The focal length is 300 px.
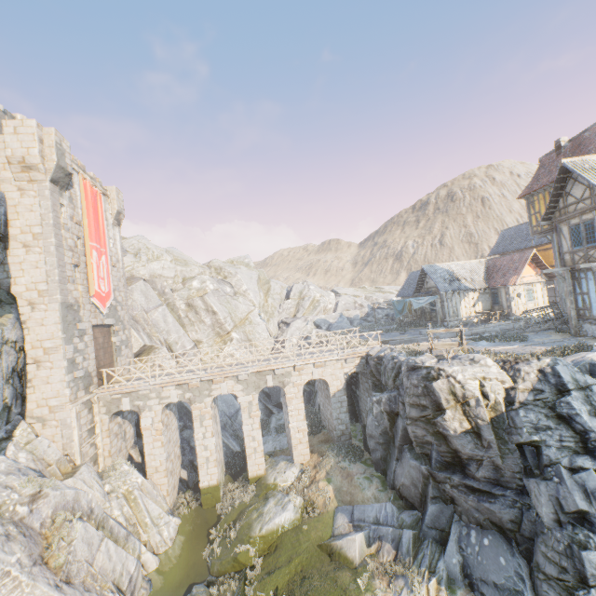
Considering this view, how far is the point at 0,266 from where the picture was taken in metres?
15.3

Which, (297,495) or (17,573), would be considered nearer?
(17,573)

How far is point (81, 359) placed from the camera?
17.0 m

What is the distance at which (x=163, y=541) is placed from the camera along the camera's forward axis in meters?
15.9

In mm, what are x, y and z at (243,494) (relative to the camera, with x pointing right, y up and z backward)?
(-3462, -12517, -18938)

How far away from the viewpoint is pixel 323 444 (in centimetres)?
2116

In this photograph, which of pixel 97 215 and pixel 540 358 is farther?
pixel 97 215

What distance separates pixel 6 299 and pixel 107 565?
12.9m

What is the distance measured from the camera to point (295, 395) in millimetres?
19922

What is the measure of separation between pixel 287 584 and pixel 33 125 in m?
24.7

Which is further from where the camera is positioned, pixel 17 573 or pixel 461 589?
pixel 461 589

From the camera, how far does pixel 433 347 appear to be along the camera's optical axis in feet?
50.2

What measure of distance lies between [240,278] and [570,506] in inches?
1441

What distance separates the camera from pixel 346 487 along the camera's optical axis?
16578mm

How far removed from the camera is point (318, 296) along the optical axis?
143 feet

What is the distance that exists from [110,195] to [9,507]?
20.6 metres

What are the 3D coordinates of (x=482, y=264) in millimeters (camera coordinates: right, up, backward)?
(19986, 3574, -32219)

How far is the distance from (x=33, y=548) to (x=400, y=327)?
30308 mm

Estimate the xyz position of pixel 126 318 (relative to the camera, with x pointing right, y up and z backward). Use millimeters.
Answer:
(-13756, -1603, -23859)

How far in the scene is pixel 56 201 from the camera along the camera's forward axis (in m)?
16.3

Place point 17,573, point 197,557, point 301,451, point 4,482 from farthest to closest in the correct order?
point 301,451
point 197,557
point 4,482
point 17,573

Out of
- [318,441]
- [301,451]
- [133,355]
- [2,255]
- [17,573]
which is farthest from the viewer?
[133,355]

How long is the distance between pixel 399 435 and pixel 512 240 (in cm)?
2980
